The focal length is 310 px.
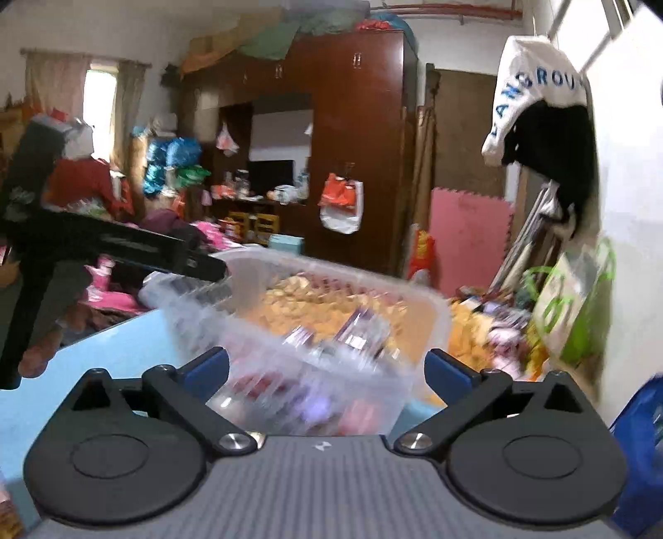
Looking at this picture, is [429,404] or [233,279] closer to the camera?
[429,404]

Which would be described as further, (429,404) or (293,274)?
(293,274)

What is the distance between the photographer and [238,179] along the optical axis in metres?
3.087

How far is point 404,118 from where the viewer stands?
212.6 cm

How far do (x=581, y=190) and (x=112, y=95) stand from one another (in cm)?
425.6

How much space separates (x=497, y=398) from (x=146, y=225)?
1.441 meters

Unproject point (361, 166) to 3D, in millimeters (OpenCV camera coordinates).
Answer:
(251, -874, 2318)

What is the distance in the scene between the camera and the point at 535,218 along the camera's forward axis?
1.408m

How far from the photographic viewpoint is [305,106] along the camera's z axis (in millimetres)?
2698

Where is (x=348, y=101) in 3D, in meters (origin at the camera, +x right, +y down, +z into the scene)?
(0.158, -1.429, 2.211)

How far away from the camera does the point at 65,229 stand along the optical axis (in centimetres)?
12.0

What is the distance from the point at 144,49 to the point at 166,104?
0.878 metres

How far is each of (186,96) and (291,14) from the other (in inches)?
62.21

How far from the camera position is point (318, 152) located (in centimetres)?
244.2

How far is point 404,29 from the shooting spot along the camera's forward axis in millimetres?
1952

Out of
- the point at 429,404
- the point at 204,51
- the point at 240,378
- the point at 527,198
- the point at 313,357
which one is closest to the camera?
the point at 313,357

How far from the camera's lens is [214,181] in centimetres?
299.0

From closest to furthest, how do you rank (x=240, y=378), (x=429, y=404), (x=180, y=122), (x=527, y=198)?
(x=240, y=378) → (x=429, y=404) → (x=527, y=198) → (x=180, y=122)

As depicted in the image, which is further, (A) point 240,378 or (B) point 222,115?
(B) point 222,115

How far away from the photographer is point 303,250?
8.843 ft

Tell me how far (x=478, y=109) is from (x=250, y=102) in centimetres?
215.8

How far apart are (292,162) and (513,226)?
213.3 cm

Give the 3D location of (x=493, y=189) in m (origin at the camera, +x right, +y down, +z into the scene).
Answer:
(1.436, -0.775, 2.359)
